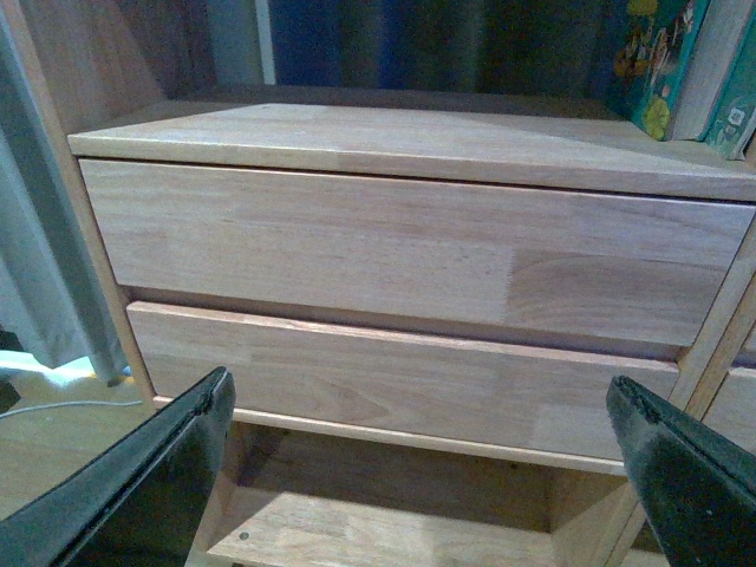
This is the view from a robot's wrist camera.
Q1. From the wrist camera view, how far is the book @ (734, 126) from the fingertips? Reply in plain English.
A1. The distance from the fingertips to the book @ (734, 126) is 40.2 centimeters.

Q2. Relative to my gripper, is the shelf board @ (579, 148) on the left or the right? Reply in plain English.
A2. The shelf board @ (579, 148) is positioned to the gripper's right.

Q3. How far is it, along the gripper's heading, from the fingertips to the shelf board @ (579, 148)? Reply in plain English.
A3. Along where the gripper points, the separation between its tips and the shelf board @ (579, 148) is 31.0 centimeters.

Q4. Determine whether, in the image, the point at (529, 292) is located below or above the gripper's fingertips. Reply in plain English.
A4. The point at (529, 292) appears above the gripper's fingertips in the image.

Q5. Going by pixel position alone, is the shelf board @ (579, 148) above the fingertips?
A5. Yes.

